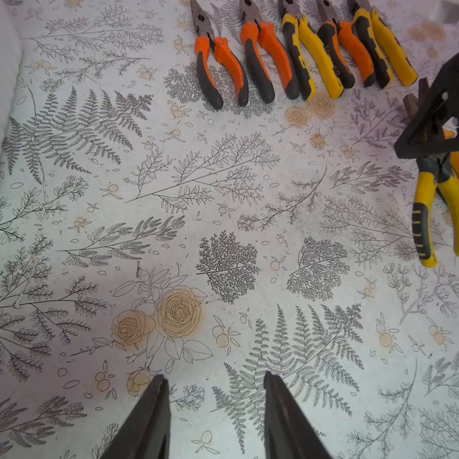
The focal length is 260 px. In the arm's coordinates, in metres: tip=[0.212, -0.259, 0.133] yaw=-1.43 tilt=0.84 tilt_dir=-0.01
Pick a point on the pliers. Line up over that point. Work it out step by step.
Pliers: pixel (206, 42)
Where the gripper would land: (200, 360)
Error right in the picture ≈ -0.005 m (as if seen from straight overhead; perspective puts the point's pixel right of the landing spot)
Error up in the picture ≈ 0.301 m
Picture right, in the arm's axes = (cos(yaw), sin(yaw)) = (cos(-1.43), sin(-1.43)) = (0.140, -0.990)
Picture up, in the arm's axes = (-sin(yaw), cos(yaw)) = (0.990, 0.140)
Move = error right * picture right + error up * picture up = -0.005 * (0.140, -0.990) + 0.301 * (0.990, 0.140) = (0.297, 0.047) m
New position = tip + move = (0.212, -0.259) + (0.297, 0.047) = (0.509, -0.212) m
Length of the move = sqrt(0.297^2 + 0.047^2) = 0.301 m
Lined up already (within 0.02 m)? 0.301 >= 0.02, so no
